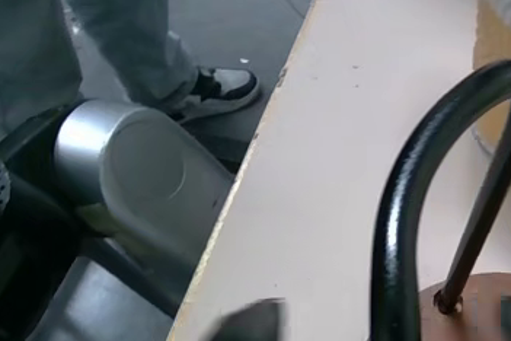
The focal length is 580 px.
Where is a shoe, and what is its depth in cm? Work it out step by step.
Location: (219, 92)
Endpoints: (204, 68), (214, 113)
Size in the image = sqrt((214 - 204)**2 + (113 - 68)**2) = 46 px
Real size ~ 9.4 cm
Depth = focal length * real size / size in the image = 580 * 9.4 / 46 = 118.5 cm
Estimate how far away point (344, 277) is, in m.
0.211
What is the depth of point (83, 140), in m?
0.369
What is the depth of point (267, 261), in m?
0.215
